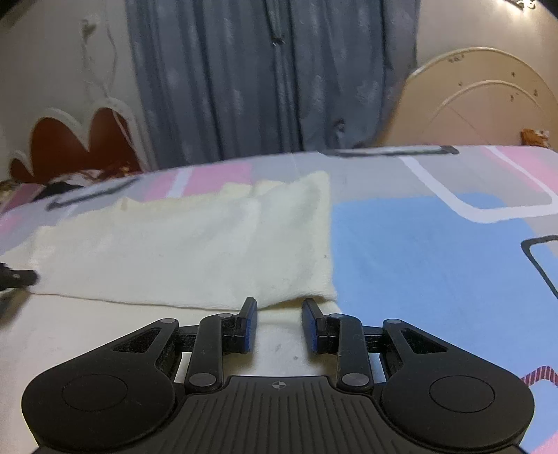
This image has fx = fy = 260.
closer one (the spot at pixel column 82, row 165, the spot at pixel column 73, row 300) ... the spot at pixel column 73, row 300
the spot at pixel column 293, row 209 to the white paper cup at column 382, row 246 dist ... no white paper cup in this image
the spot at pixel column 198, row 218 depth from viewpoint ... 10.1 inches
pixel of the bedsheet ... column 419, row 261
